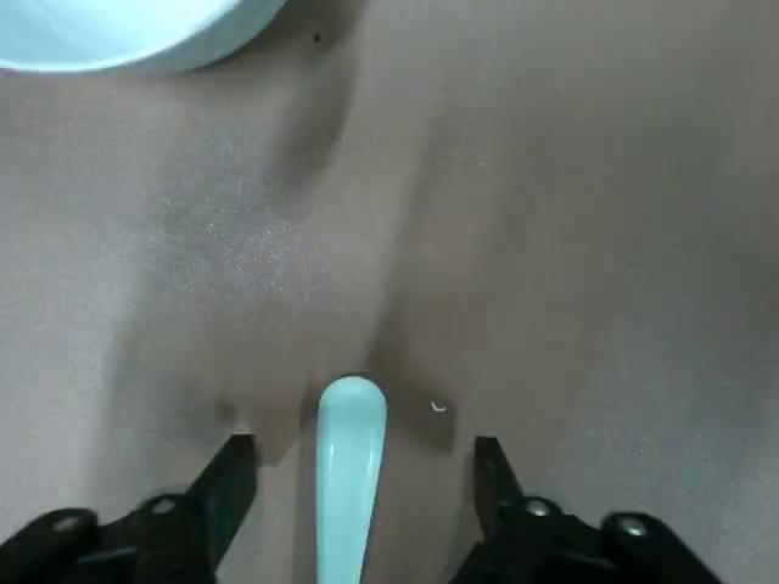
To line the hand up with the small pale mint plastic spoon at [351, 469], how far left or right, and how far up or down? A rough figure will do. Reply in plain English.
Adjust 4 millimetres to the left and 3 millimetres down.
